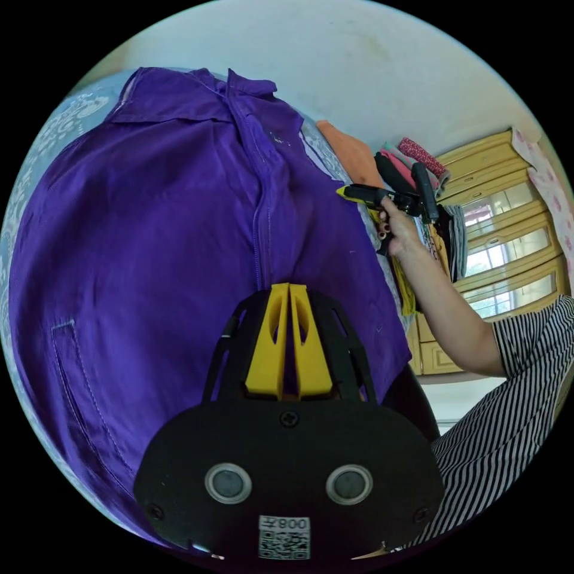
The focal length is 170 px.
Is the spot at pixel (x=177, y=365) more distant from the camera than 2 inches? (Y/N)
Y
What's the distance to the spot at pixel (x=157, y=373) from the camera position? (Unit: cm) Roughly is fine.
Roughly 9 centimeters from the viewpoint.
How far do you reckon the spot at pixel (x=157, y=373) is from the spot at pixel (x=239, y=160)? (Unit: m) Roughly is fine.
Estimated: 0.25 meters.
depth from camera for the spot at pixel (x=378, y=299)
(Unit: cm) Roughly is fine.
Close to 35 centimeters.
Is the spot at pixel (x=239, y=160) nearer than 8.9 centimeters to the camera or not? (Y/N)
N
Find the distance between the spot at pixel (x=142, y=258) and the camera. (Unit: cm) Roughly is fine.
Looks like 10 centimeters.
